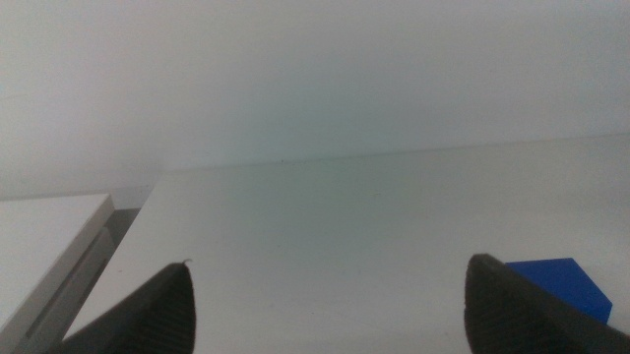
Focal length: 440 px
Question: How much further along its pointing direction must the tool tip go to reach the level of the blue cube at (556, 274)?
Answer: about 6.4 inches

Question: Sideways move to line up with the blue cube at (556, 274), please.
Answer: 6.5 inches right

